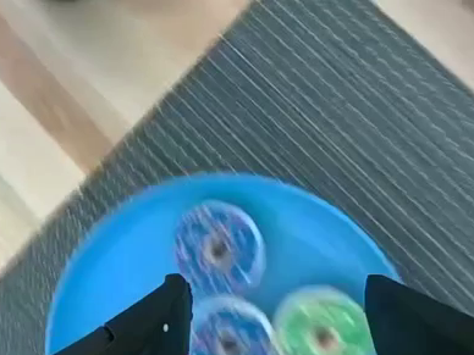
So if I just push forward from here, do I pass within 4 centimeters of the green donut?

No.

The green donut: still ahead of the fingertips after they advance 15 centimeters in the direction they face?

No.

